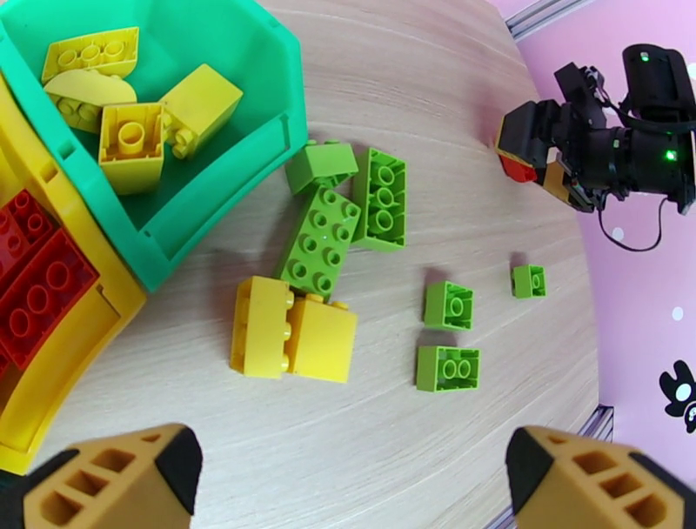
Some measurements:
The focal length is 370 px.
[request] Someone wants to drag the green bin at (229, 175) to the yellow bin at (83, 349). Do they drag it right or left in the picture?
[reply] left
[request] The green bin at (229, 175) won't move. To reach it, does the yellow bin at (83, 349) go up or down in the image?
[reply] up
